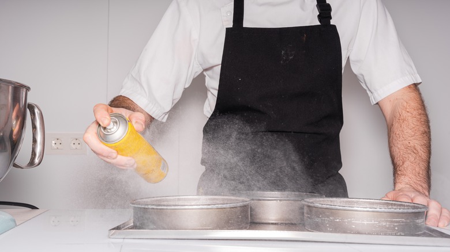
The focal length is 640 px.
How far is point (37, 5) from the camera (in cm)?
225.3
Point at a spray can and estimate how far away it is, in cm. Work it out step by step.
Location: (133, 148)
Opposite edges: (98, 125), (164, 177)
Size in pixels = sqrt((164 - 98)^2 + (177 - 125)^2) = 84 px
Real size: about 16.8 cm
Distance = focal length * real size / size in pixels = 640 * 16.8 / 84 = 128.0 cm
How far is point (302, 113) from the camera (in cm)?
169.6
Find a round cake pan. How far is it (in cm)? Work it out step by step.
Location: (364, 216)
Opposite edges: (304, 213), (424, 220)
Size in pixels = sqrt((424 - 304)^2 + (220 - 213)^2) = 120 px
Real size: about 20.6 cm
Distance = focal length * real size / size in pixels = 640 * 20.6 / 120 = 109.9 cm
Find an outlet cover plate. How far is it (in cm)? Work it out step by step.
Location: (66, 144)
Opposite edges: (45, 142), (86, 145)
Size in pixels = sqrt((86 - 45)^2 + (145 - 142)^2) = 41 px
Real size: about 14.5 cm
Distance = focal length * real size / size in pixels = 640 * 14.5 / 41 = 226.3 cm
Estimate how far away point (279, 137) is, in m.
1.669
